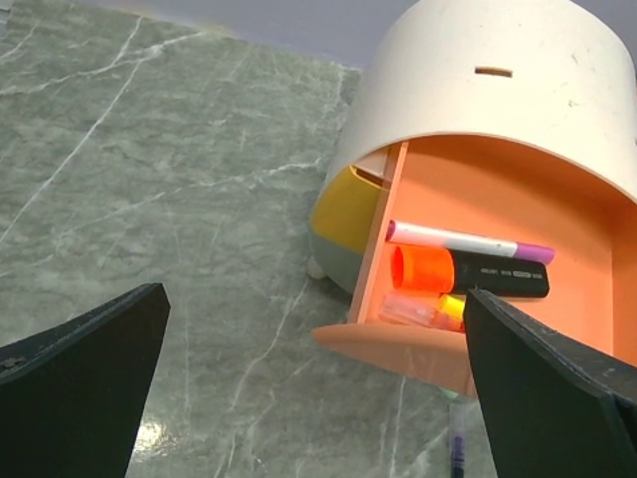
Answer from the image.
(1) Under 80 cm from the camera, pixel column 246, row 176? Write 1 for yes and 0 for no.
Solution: 1
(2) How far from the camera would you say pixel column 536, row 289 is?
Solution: approx. 32.2 cm
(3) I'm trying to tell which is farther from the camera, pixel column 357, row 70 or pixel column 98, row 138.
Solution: pixel column 357, row 70
